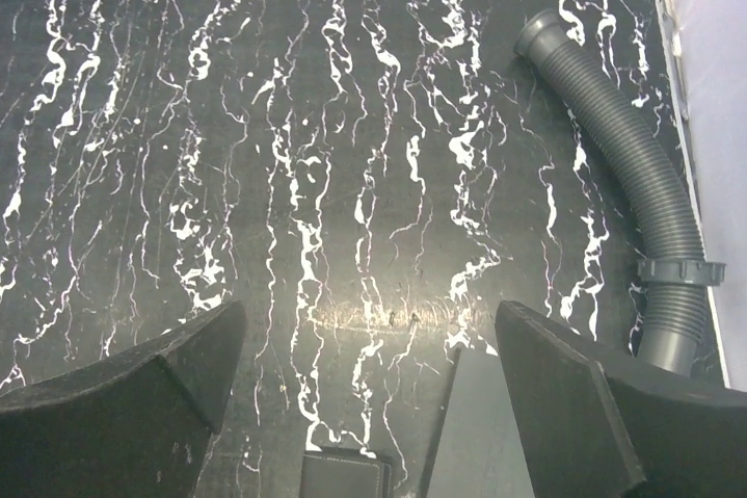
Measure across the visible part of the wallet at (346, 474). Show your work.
True size: about 7.9 cm
Endpoints: (301, 474), (390, 474)
Apparent size = 390 - 301 = 89 px
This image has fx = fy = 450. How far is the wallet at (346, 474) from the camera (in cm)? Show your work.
Depth = focal length * true size / apparent size = 450 * 7.9 / 89 = 39.9 cm
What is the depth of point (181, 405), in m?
0.101
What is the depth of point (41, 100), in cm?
50.9
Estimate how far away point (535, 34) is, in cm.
47.5
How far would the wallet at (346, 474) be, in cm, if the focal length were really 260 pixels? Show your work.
Depth = focal length * true size / apparent size = 260 * 7.9 / 89 = 23.1 cm
